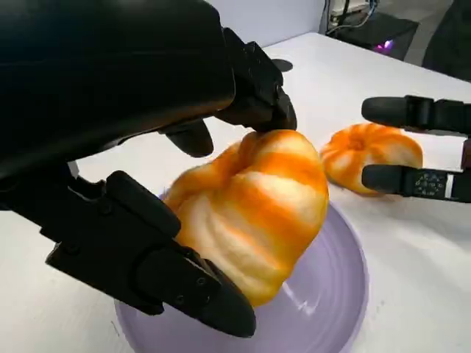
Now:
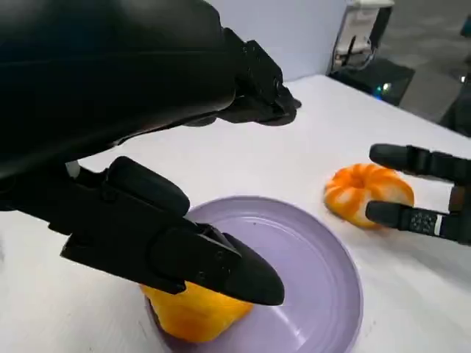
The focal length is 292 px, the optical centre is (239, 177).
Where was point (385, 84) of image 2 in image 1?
[387, 41]
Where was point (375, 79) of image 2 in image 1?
[375, 36]
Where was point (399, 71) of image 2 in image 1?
[401, 25]
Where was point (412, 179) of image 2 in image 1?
[418, 136]
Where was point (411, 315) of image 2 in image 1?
[424, 291]
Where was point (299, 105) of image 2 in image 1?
[290, 67]
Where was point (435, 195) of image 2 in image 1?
[446, 151]
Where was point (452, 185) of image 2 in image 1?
[465, 139]
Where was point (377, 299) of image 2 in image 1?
[384, 275]
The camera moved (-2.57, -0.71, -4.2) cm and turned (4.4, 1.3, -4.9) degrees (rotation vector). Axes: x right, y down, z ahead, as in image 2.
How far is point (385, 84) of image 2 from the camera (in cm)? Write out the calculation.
Same point in image 1: (387, 41)
Lens distortion: small
With the camera's turn undone = (387, 41) rotated by (-4.4, -1.3, 4.9) degrees = (384, 81)
Parallax in y = 81 − 84 = -3 px, too small to triangulate
Estimated depth ≈ 129.6 cm
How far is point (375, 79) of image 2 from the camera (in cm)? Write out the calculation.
Same point in image 1: (375, 36)
Lens distortion: small
With the camera's turn undone = (375, 36) rotated by (-4.4, -1.3, 4.9) degrees = (373, 75)
Parallax in y = 75 − 79 = -4 px, too small to triangulate
Estimated depth ≈ 130.3 cm
